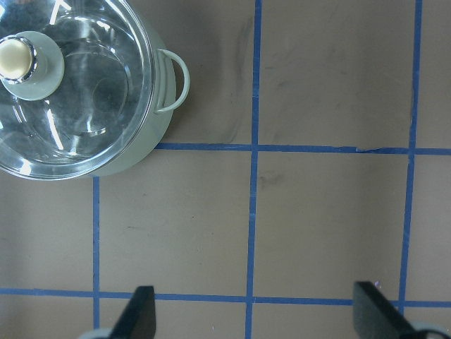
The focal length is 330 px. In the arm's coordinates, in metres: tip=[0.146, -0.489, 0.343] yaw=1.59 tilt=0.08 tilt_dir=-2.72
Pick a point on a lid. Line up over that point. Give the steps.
Lid: at (77, 79)
Where the gripper would land: (243, 203)
Offset right in the image ≈ -0.189 m
Offset up in the image ≈ 0.161 m
Image right, in the arm's axes = (cos(yaw), sin(yaw)) = (cos(1.59), sin(1.59)) = (-0.019, 1.000)
Image up, in the arm's axes = (-sin(yaw), cos(yaw)) = (-1.000, -0.019)
Move = offset right × image right + offset up × image up = -0.189 × (-0.019, 1.000) + 0.161 × (-1.000, -0.019) = (-0.157, -0.192) m
Target = tip + move = (0.146, -0.489) + (-0.157, -0.192) = (-0.011, -0.681) m
Distance to move = √((-0.157)² + (-0.192)²) = 0.248 m
Lined up before the move (within 0.02 m)? 0.248 ≥ 0.02, so no
